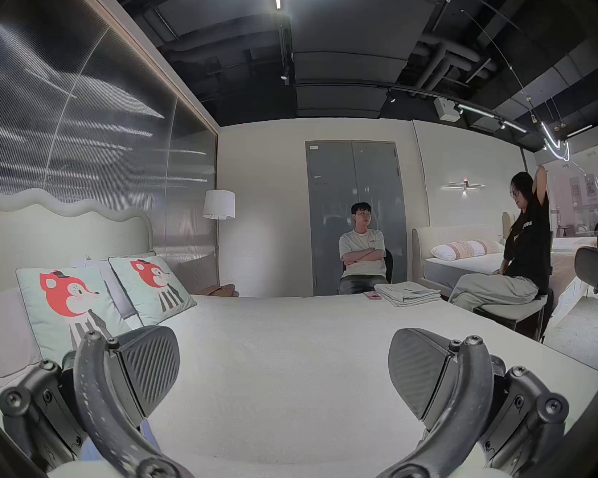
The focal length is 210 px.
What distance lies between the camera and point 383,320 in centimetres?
81.2

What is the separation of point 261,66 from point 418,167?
2.998 metres

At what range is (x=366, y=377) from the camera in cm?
45.4

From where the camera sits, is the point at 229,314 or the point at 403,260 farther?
the point at 403,260

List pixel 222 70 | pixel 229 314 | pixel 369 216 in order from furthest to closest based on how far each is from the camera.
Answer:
pixel 222 70 > pixel 369 216 > pixel 229 314

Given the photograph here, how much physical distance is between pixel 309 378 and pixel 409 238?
9.508ft

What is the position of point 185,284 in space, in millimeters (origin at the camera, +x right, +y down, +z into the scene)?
(-1199, 497, 1937)

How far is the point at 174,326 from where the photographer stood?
2.520 feet

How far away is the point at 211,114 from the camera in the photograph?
9.628 feet

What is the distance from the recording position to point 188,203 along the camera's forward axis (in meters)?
2.109

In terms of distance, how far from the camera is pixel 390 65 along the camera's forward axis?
165.2 centimetres

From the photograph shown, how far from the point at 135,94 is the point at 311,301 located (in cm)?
211.8

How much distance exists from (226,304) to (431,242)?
2.761 metres

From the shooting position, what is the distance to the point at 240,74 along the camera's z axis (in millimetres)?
2648

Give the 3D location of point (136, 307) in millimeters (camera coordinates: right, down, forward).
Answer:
(-742, 324, 719)

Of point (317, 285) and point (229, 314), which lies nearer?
point (229, 314)

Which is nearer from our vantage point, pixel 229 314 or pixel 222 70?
pixel 229 314

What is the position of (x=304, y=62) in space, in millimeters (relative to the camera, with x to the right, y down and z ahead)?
(97, -1920, 1711)

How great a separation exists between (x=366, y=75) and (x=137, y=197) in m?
2.743

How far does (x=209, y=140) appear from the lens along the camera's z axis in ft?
8.618

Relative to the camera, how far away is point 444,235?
2.612m

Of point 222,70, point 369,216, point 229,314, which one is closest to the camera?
point 229,314

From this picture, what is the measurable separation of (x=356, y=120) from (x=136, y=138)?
9.793 ft
